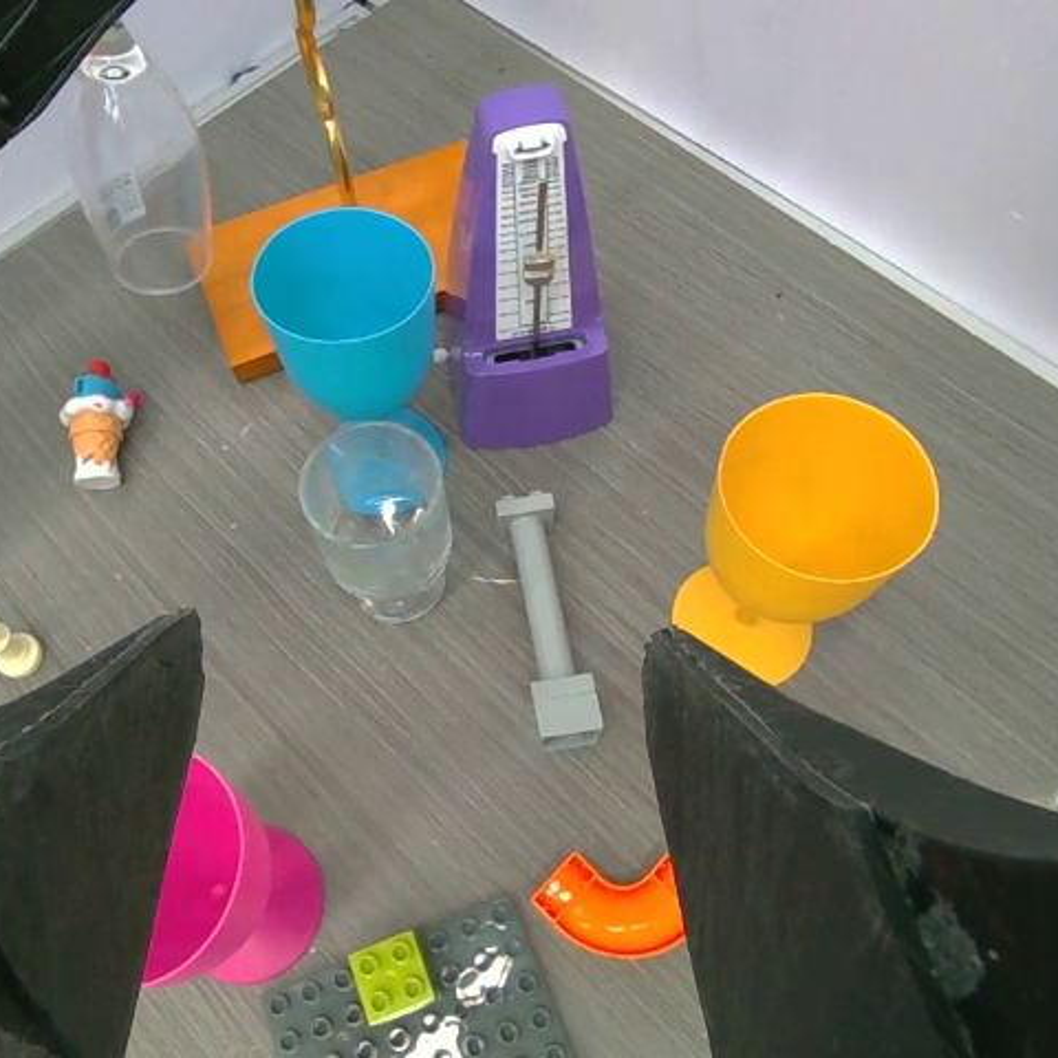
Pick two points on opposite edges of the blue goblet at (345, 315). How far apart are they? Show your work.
Physical size ≈ 10.0 cm
Edges: (339, 210), (352, 419)
Size in the image = sqrt((352 - 339)^2 + (419 - 210)^2) = 209 px
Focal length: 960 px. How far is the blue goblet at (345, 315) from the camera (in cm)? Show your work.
Depth = focal length * physical size / size in the image = 960 * 10.0 / 209 = 45.9 cm
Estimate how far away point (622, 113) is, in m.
0.698
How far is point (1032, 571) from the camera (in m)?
0.521
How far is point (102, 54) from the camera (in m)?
0.361
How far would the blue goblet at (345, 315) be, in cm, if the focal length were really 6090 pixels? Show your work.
Depth = focal length * physical size / size in the image = 6090 * 10.0 / 209 = 291.4 cm
